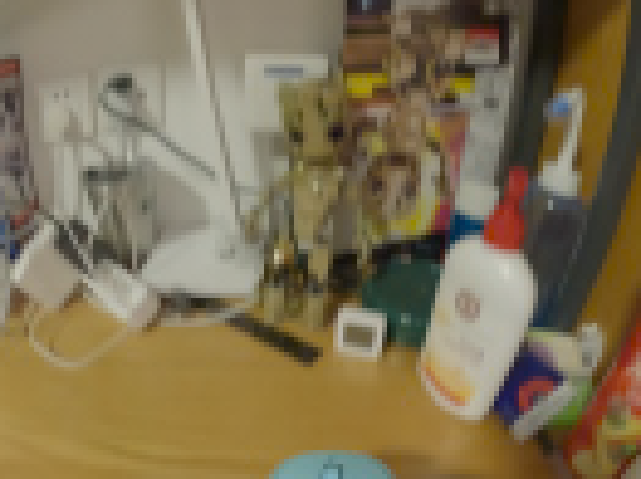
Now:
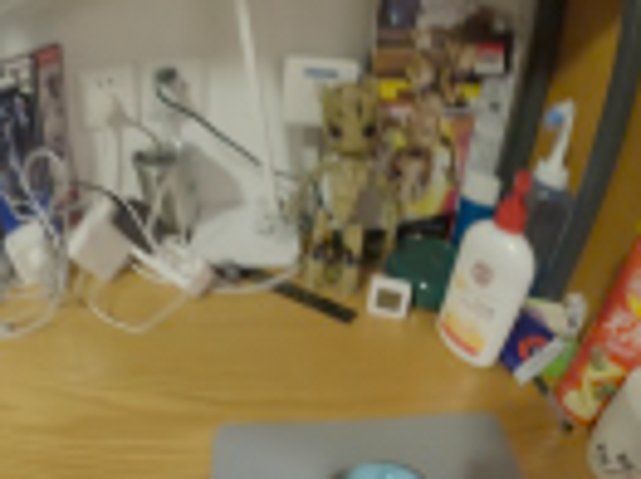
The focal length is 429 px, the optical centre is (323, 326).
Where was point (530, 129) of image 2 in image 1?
[536, 129]
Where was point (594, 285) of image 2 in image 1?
[613, 316]
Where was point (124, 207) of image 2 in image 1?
[65, 230]
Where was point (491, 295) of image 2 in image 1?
[480, 332]
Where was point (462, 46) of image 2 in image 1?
[448, 32]
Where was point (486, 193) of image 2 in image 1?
[483, 205]
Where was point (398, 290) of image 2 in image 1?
[370, 325]
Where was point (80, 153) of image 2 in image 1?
[40, 171]
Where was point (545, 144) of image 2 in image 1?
[552, 143]
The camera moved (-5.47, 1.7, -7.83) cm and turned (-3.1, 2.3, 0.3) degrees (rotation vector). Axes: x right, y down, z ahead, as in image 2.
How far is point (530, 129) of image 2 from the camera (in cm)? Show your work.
Same point in image 1: (536, 129)
Lens distortion: too large to triangulate
Depth ≈ 51.5 cm
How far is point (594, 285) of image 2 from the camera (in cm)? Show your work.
Same point in image 1: (613, 316)
Lens distortion: too large to triangulate
Depth ≈ 44.2 cm
